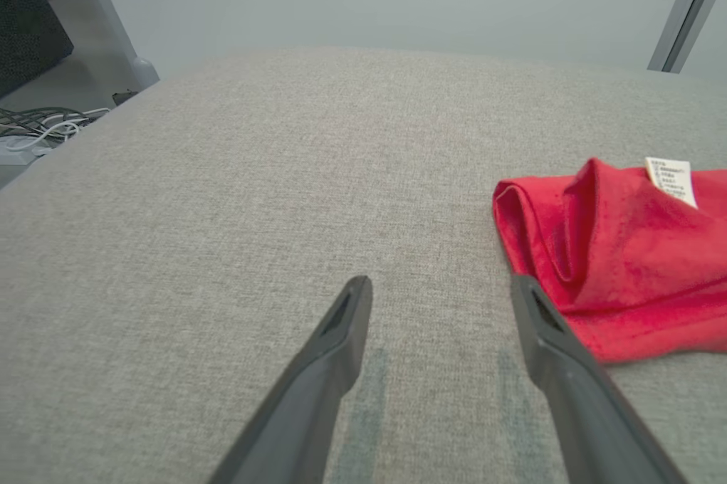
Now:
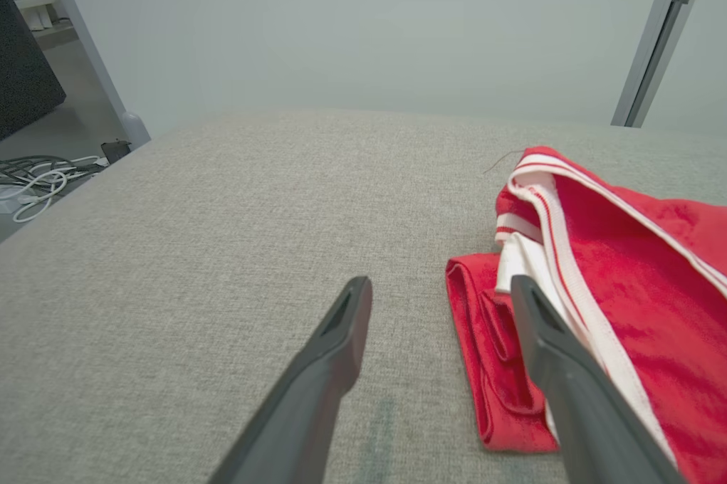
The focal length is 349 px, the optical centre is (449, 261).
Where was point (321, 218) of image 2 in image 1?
[354, 146]
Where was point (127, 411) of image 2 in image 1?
[165, 326]
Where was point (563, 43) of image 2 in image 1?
out of view
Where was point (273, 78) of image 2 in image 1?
[288, 20]
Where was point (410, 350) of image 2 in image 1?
[457, 274]
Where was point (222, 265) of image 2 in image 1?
[254, 189]
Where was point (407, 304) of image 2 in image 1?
[451, 230]
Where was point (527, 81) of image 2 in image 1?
[557, 26]
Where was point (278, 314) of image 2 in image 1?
[317, 236]
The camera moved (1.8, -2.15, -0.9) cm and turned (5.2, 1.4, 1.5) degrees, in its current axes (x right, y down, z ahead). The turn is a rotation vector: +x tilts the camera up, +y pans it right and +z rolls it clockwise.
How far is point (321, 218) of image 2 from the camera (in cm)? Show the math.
Same point in image 1: (354, 146)
Lens distortion: small
With the camera's turn undone = (354, 146) rotated by (-5.2, -1.4, -1.5) degrees = (345, 182)
Shift in y = 182 − 218 = -36 px
Pixels from centre = 182 − 261 = -79 px
Depth = (focal length × move down − pixels from centre × move ahead) ÷ shift = (349 × (-2.15) − (-79) × (-0.9)) ÷ (-36) = (-750.35 − 71.1) ÷ (-36) = -821.45 ÷ (-36) = 22.8 cm
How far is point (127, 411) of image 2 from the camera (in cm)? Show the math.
Same point in image 1: (165, 326)
Lens distortion: too large to triangulate
Depth ≈ 13.7 cm
